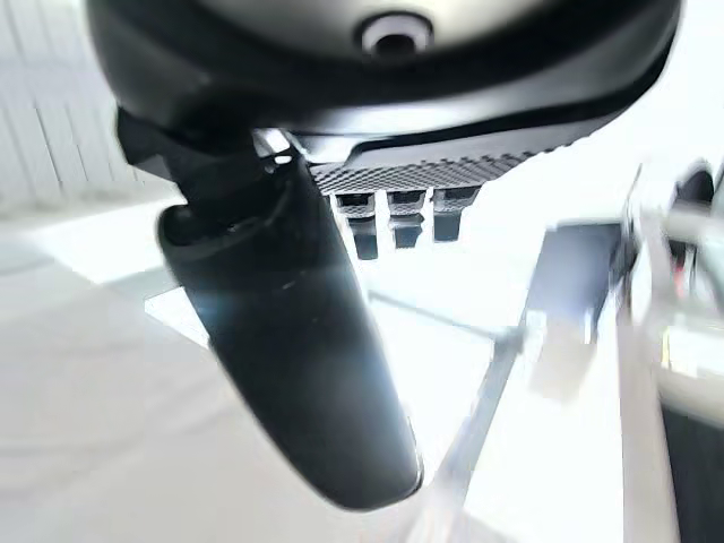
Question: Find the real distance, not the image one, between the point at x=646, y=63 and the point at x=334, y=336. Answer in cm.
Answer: The straight-line distance between the point at x=646, y=63 and the point at x=334, y=336 is 6.5 centimeters.

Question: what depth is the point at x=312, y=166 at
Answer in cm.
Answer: Along the camera's viewing axis, the point at x=312, y=166 is 7.5 centimeters out.

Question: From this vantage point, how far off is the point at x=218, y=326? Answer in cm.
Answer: Along the camera's viewing axis, the point at x=218, y=326 is 6.7 centimeters out.

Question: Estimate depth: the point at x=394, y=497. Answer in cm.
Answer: Relative to the camera, the point at x=394, y=497 sits at a depth of 10.2 centimeters.

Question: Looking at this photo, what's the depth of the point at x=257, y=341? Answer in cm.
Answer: Along the camera's viewing axis, the point at x=257, y=341 is 6.9 centimeters out.

